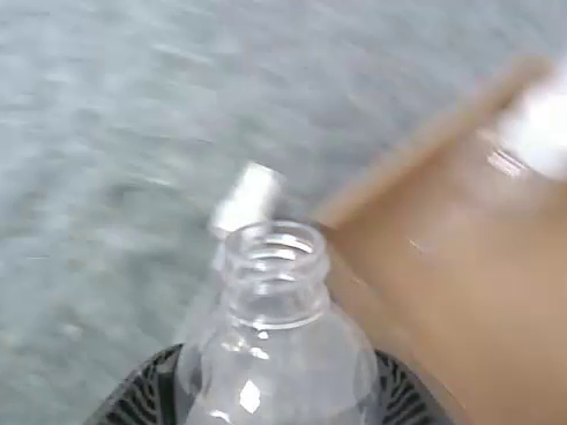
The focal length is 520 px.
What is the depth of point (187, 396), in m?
0.12
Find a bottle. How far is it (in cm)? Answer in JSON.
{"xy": [275, 397], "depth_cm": 11.6}
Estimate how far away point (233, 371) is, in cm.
11.8
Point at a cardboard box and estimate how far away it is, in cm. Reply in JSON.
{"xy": [556, 389], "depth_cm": 26.6}
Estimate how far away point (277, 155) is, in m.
0.29
